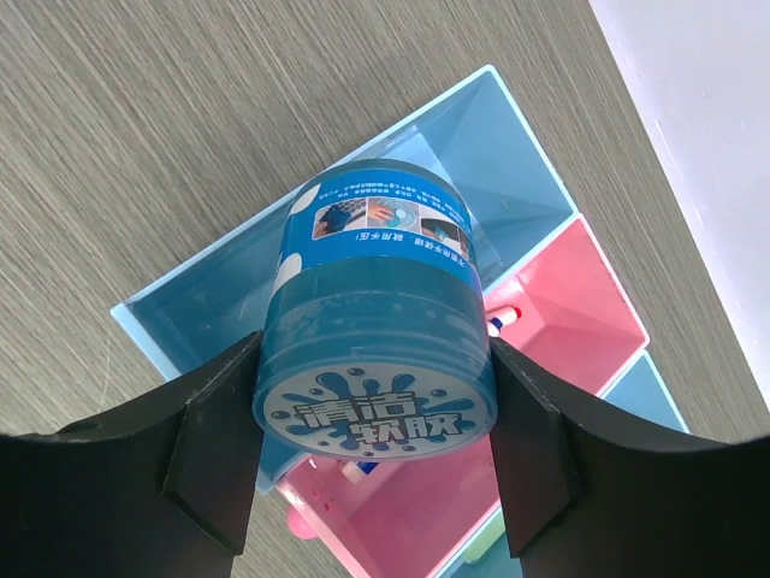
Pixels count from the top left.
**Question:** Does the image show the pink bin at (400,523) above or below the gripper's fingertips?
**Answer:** Below.

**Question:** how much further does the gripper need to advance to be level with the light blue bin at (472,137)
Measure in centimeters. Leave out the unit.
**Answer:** 11.5

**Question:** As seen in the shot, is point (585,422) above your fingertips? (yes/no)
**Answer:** No.

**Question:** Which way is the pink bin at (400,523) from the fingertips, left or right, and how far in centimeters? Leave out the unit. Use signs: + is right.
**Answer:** +0.9

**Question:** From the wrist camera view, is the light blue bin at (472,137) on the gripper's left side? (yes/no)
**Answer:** No.

